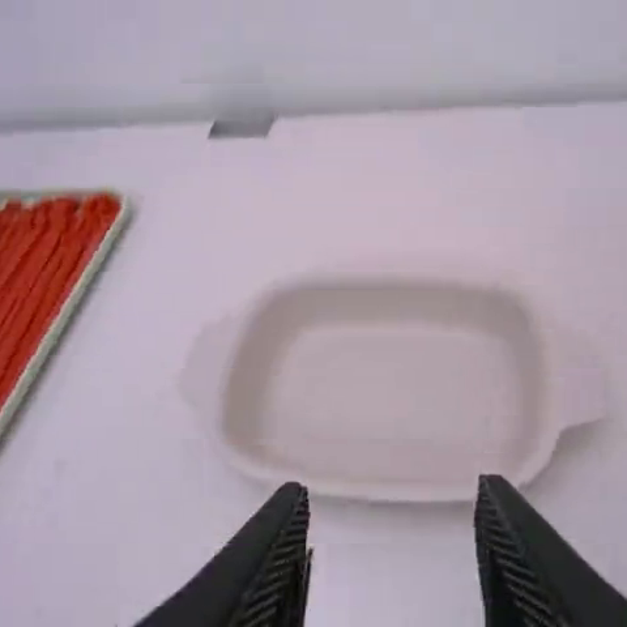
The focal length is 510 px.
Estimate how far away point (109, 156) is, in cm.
52.7
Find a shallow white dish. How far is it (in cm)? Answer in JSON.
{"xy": [384, 388], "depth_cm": 33.0}
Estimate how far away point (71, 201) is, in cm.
46.9
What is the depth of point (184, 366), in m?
0.307
